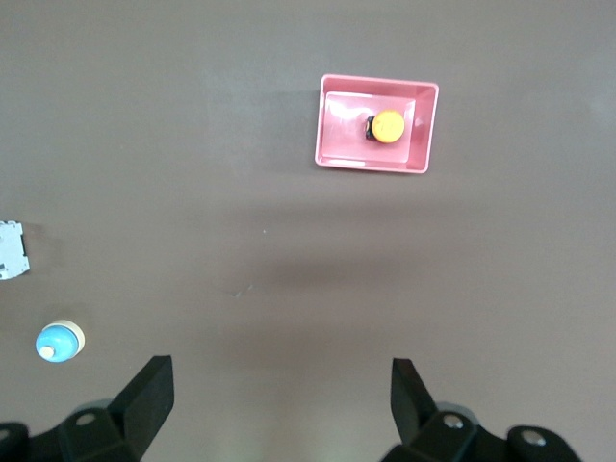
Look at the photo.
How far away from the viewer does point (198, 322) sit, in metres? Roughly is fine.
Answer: roughly 0.59 metres
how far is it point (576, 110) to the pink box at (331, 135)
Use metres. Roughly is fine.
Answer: roughly 0.35 metres
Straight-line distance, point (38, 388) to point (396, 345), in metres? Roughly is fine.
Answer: roughly 0.60 metres
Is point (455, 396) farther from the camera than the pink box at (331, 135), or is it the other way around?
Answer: point (455, 396)
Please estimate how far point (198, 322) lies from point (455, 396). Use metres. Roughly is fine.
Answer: roughly 0.45 metres
